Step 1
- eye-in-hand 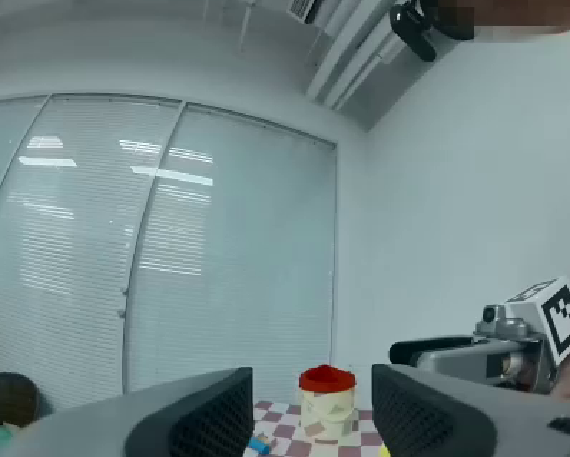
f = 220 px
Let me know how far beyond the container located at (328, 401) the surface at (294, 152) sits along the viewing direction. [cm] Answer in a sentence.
My estimate is 96.0 cm.
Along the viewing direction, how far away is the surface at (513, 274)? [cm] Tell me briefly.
Maybe 50.8 cm.
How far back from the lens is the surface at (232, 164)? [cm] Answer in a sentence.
The surface at (232, 164) sits about 130.4 cm away.
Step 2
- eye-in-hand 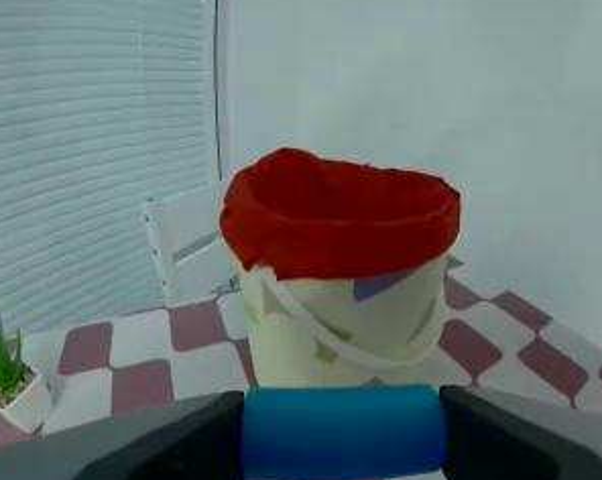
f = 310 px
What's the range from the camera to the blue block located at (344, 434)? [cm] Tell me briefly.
About 8.0 cm.
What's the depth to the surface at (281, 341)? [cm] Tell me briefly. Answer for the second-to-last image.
Estimated at 105.2 cm.
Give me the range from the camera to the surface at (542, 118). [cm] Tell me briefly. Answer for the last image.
Somewhere near 52.5 cm.
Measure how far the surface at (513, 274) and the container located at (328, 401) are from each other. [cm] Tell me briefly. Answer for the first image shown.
Estimated: 79.0 cm.
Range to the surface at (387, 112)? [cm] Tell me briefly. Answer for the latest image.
Depth: 73.6 cm.
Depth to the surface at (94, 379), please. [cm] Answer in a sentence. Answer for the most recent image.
I'd say 29.0 cm.
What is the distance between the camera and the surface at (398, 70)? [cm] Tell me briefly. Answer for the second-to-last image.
Roughly 144.8 cm.
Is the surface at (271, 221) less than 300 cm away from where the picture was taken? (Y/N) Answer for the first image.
Y
